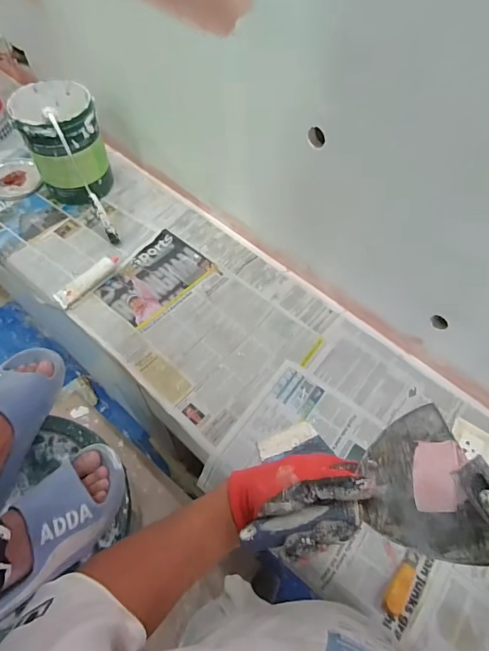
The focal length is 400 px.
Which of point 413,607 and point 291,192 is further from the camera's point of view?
point 291,192

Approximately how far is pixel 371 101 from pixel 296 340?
1.415 ft

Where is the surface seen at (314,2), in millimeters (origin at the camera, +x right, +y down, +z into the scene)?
(96, -448, 550)

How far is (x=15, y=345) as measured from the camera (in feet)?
6.199

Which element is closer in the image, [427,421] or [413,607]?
[427,421]

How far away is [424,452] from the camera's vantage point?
381 millimetres

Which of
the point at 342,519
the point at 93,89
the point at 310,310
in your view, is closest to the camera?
the point at 342,519

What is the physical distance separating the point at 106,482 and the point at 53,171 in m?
0.716

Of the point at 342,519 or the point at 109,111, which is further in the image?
the point at 109,111

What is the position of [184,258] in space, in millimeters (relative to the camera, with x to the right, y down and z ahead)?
(-140, -157, 924)

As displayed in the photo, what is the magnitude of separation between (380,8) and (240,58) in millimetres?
213

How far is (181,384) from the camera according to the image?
29.95 inches

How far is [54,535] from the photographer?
520 millimetres

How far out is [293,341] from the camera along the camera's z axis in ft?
2.646

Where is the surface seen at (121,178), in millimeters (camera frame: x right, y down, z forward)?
(-331, -397, 1071)

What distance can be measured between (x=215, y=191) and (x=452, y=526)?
785 mm

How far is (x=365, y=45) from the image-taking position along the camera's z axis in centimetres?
55.7

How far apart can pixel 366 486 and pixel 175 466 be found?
124.3 cm

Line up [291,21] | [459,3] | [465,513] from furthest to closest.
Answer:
[291,21] → [459,3] → [465,513]

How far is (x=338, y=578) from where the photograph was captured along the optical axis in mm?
610

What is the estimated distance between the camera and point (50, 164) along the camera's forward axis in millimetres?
906

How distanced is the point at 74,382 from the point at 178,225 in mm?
1008

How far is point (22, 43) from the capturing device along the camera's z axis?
3.782 feet
